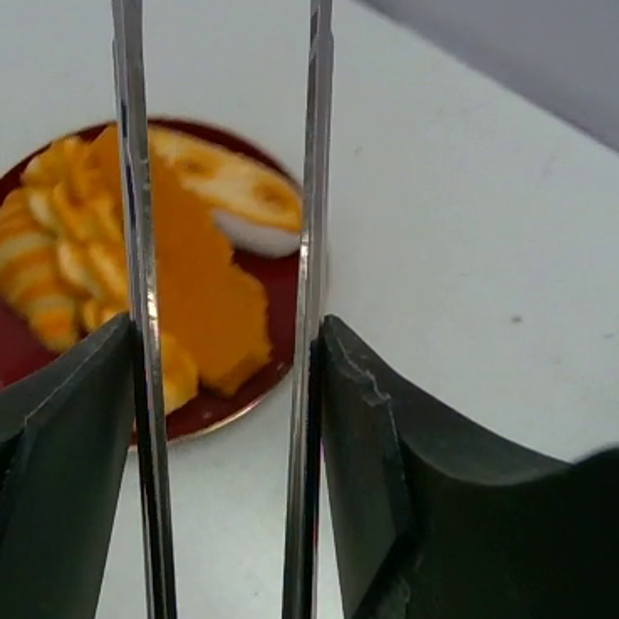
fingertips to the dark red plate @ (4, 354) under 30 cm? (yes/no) no
